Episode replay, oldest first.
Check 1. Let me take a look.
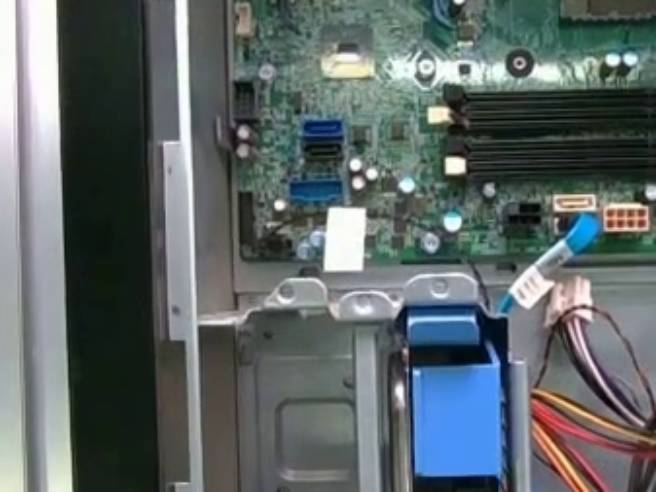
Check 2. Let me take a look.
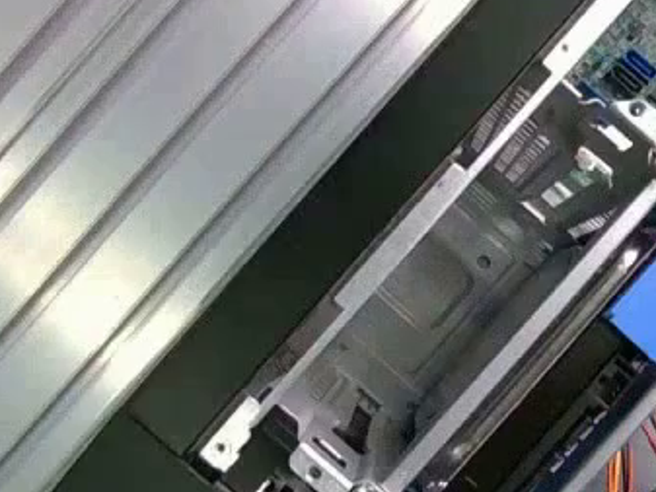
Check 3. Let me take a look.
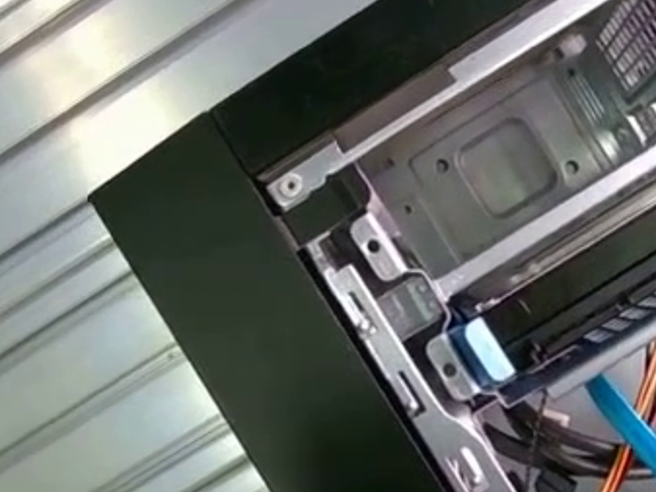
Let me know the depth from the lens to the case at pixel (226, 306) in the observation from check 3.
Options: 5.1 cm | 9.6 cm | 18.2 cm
18.2 cm
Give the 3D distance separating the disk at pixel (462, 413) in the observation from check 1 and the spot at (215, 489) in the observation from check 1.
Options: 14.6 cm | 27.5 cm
14.6 cm
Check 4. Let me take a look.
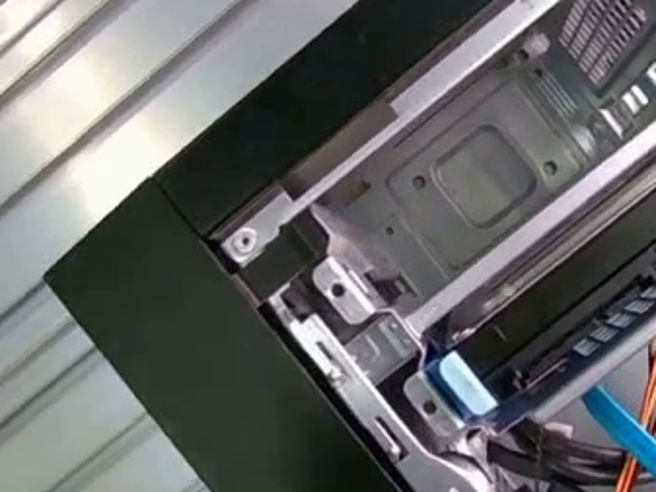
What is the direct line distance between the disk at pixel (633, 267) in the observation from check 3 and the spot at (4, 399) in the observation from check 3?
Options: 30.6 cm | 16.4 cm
30.6 cm
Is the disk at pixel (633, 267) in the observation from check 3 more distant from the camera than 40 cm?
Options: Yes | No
No
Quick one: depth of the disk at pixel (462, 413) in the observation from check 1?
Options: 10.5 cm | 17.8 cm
17.8 cm
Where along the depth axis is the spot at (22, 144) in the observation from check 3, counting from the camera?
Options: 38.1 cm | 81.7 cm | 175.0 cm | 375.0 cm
38.1 cm
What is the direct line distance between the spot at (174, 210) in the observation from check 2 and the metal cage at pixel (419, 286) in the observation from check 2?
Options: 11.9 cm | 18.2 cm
11.9 cm
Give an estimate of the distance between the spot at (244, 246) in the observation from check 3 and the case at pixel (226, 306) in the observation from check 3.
1.5 cm
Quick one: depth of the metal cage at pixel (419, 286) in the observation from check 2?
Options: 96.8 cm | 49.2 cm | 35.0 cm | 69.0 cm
35.0 cm
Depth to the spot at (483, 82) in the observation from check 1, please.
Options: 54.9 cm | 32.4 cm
32.4 cm
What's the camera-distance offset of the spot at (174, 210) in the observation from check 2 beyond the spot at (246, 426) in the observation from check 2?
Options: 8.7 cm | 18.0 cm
18.0 cm
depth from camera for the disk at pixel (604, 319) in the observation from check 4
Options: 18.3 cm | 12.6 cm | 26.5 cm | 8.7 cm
18.3 cm
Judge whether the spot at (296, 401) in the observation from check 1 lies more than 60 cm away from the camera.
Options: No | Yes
No
